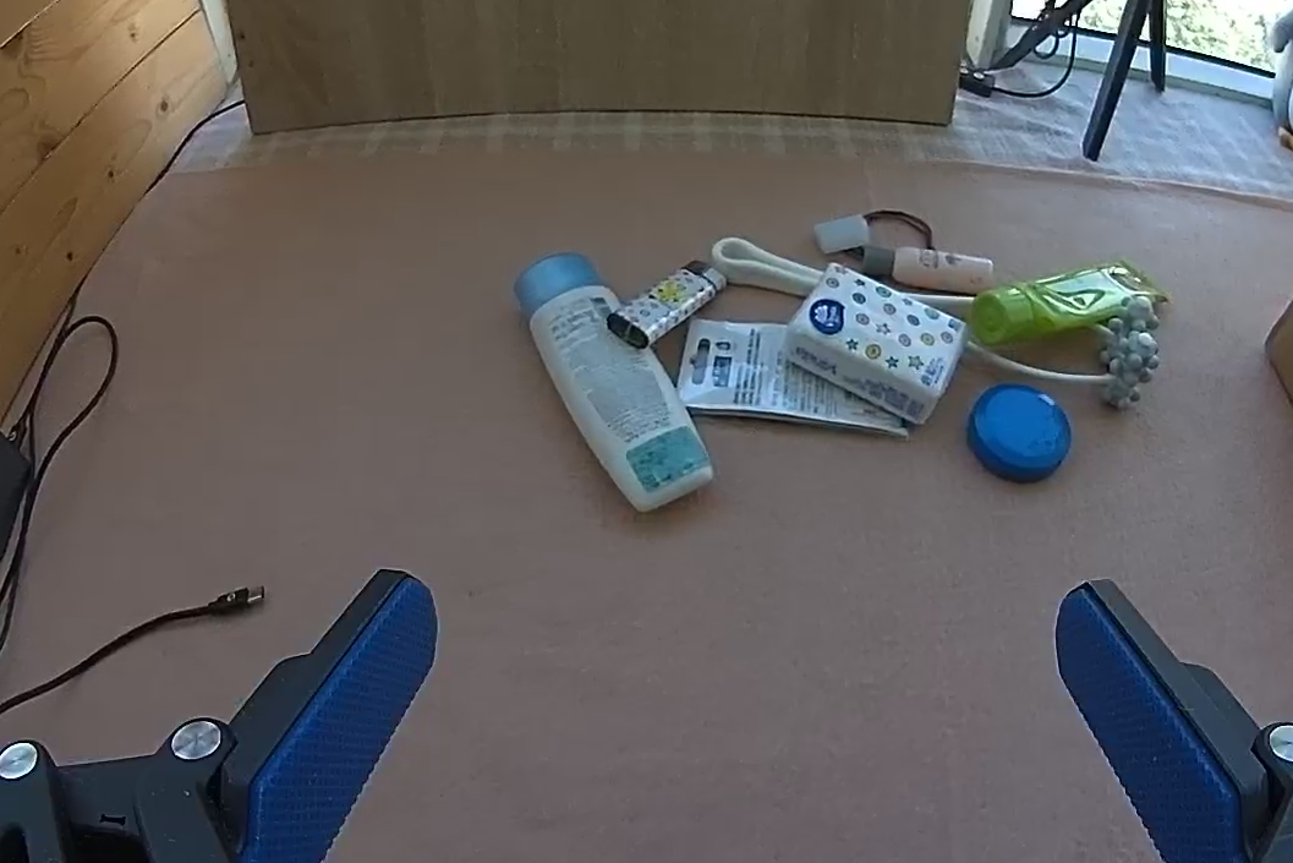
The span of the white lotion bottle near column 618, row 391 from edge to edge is 4.5 centimetres.
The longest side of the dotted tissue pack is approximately 7.6 centimetres.
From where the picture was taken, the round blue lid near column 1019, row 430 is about 33.1 centimetres away.
